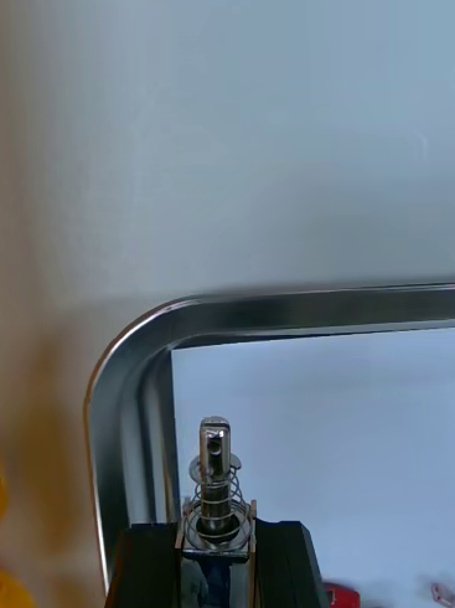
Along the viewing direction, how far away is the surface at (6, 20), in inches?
5.6in

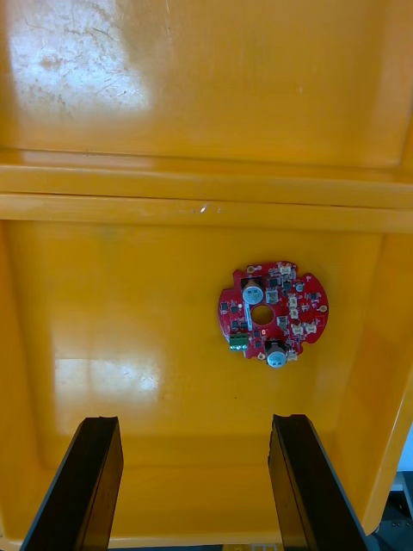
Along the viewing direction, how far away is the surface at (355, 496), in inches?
12.4in

